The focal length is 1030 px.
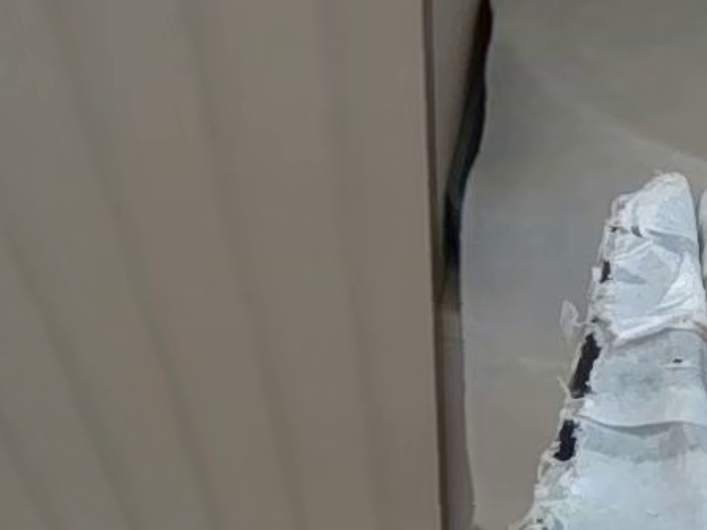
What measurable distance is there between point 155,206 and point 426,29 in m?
0.14

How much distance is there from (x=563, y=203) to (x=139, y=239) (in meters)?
0.17

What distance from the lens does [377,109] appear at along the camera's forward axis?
360 mm

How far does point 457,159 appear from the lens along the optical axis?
0.45 meters

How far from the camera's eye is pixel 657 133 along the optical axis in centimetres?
42.1

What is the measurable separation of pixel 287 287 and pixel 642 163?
0.502ft

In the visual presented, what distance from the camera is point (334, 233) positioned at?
1.328ft

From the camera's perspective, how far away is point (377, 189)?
1.262ft

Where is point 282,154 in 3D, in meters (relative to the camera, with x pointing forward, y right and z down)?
(0.383, -0.022, -0.039)

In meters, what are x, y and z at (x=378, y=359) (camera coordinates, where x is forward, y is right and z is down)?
(0.449, 0.013, 0.040)

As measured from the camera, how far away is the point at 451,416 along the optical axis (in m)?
0.48

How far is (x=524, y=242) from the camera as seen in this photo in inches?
16.80

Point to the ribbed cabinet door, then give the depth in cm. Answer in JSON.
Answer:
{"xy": [7, 168], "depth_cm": 41.9}

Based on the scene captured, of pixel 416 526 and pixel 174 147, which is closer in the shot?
pixel 174 147

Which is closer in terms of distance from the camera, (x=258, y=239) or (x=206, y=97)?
(x=206, y=97)

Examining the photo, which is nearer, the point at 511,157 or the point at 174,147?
the point at 174,147

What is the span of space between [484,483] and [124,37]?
27.9 centimetres

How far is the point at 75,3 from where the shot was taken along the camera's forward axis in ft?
1.18
